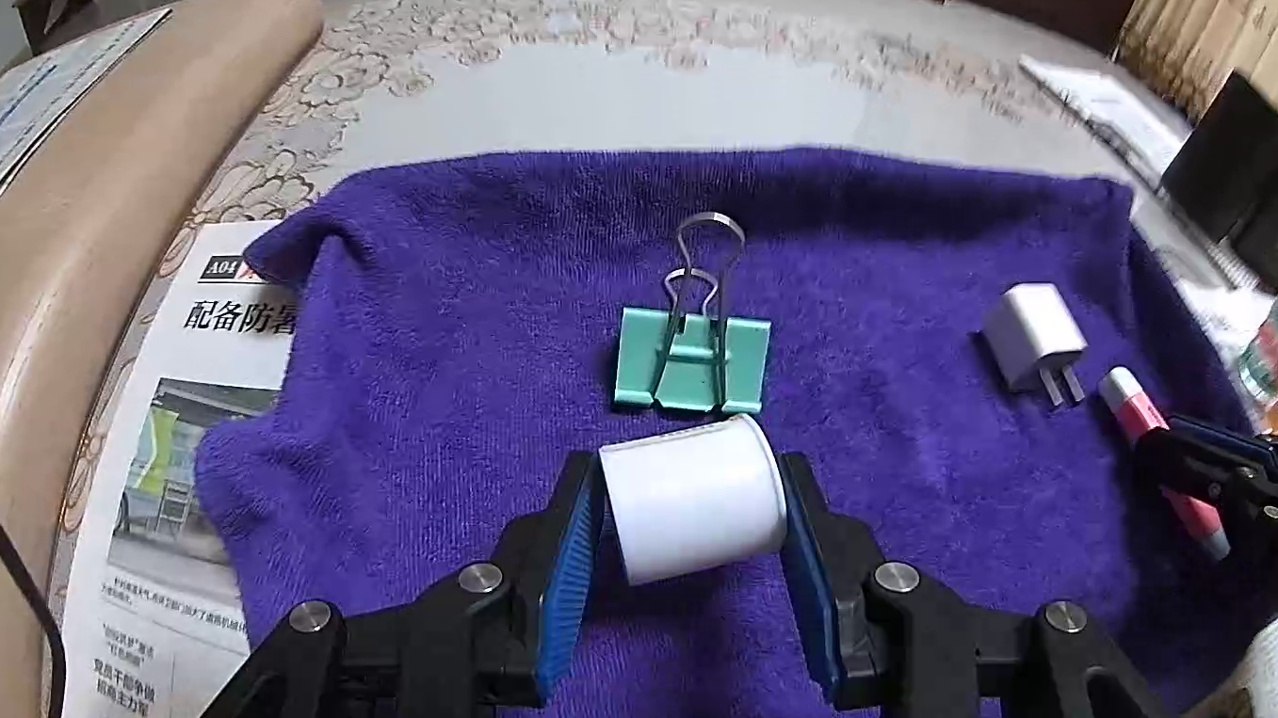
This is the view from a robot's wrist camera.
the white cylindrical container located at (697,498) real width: 32 millimetres
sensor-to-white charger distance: 168 millimetres
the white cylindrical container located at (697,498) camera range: 103 millimetres
